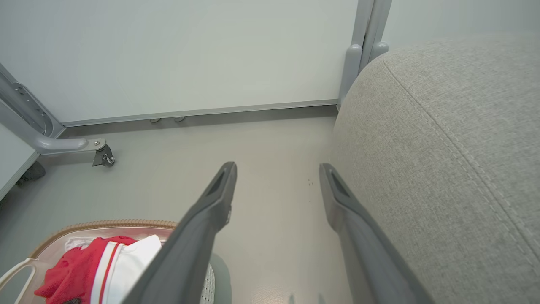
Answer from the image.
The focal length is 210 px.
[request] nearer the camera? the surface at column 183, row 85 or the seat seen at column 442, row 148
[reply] The seat seen at column 442, row 148
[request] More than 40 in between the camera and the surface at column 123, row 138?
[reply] No
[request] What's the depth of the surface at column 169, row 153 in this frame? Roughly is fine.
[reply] 64 cm
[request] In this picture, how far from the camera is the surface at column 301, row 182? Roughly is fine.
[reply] 53 cm
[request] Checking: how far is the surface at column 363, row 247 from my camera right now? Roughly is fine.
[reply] 6 cm
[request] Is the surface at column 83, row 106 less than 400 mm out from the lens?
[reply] No
